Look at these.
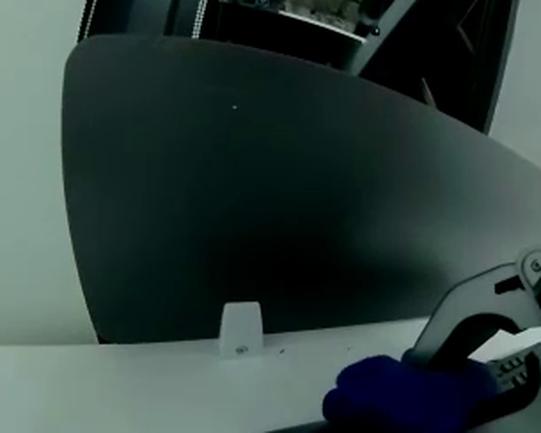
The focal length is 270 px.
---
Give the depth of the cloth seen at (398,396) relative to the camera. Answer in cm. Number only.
10.4
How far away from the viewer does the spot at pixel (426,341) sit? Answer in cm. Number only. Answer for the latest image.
13.0
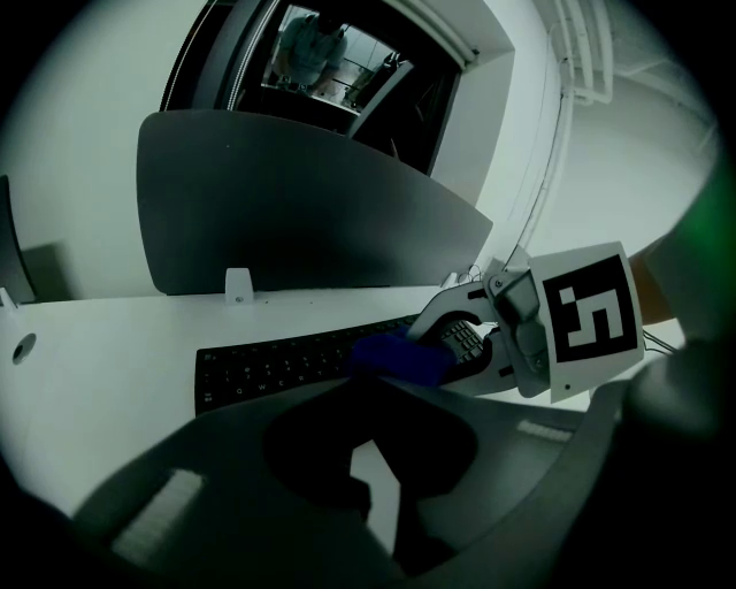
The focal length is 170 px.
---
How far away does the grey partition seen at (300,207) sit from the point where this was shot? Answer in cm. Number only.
21.6
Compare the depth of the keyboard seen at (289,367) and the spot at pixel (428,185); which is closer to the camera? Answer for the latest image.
keyboard seen at (289,367)
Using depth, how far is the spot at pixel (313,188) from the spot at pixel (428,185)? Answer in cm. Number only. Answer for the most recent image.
21.9
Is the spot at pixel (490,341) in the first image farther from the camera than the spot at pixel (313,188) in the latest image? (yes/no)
Yes.
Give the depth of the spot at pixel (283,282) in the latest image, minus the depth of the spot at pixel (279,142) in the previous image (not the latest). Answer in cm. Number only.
6.3
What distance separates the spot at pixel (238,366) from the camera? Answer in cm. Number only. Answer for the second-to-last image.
23.4
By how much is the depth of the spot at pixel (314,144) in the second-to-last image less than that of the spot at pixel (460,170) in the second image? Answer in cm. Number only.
30.6
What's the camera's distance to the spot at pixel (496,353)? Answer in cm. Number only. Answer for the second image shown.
12.0
